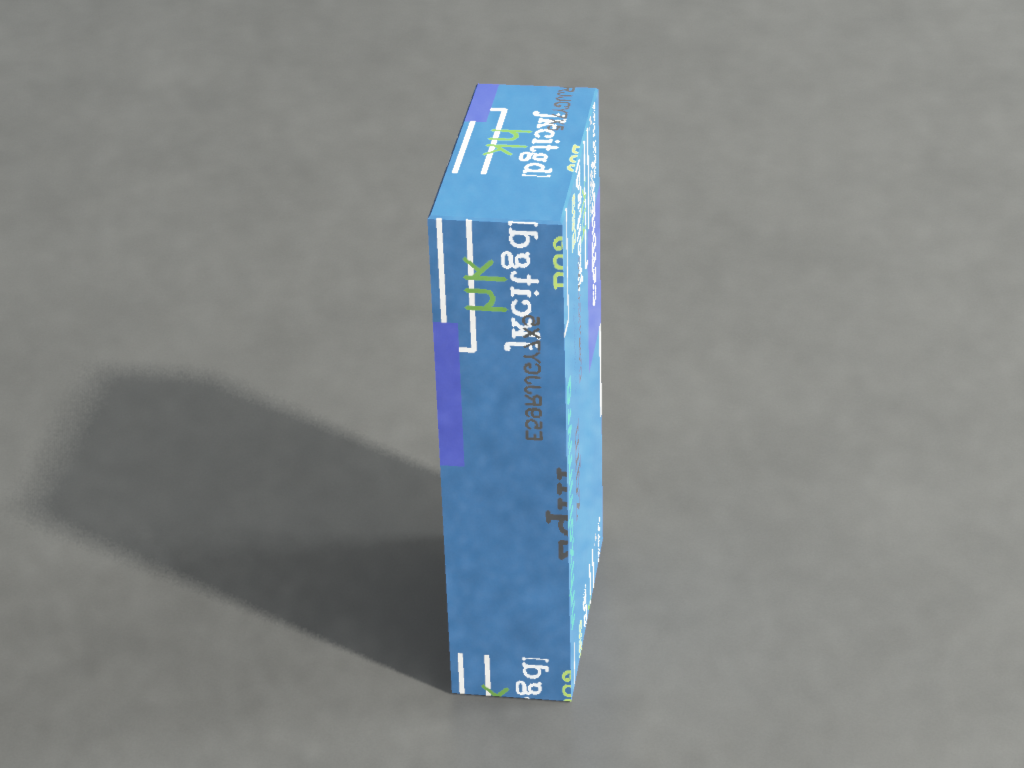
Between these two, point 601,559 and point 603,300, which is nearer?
point 601,559

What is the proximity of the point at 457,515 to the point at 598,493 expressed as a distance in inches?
3.81

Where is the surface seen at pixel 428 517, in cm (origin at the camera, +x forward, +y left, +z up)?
(88.6, 3.0, -4.8)

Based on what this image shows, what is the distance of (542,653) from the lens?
2.581 ft

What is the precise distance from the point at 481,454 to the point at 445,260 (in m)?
0.07

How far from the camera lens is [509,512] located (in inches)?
29.88

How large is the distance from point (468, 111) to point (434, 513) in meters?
0.18

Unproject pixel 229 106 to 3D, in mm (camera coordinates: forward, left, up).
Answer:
(1182, 136, 133)

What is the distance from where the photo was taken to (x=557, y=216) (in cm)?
70.6

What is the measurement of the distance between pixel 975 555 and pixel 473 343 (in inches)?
8.96

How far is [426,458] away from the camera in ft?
3.02

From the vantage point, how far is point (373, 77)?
3.954 feet

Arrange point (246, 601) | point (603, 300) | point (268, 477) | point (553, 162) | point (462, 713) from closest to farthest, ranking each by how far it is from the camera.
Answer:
point (553, 162), point (462, 713), point (246, 601), point (268, 477), point (603, 300)

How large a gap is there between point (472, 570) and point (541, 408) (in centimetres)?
6.6

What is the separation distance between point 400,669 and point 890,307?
0.30 m

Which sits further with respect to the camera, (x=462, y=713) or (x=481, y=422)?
(x=462, y=713)

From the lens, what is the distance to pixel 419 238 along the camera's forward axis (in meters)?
1.06

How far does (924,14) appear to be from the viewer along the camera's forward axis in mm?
1251

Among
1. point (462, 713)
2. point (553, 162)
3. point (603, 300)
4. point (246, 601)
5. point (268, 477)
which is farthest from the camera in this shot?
point (603, 300)

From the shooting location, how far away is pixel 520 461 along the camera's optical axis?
748 mm

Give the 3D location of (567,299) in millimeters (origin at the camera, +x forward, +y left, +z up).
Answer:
(725, -16, 25)

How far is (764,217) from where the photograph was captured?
3.517 feet

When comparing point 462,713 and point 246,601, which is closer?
point 462,713
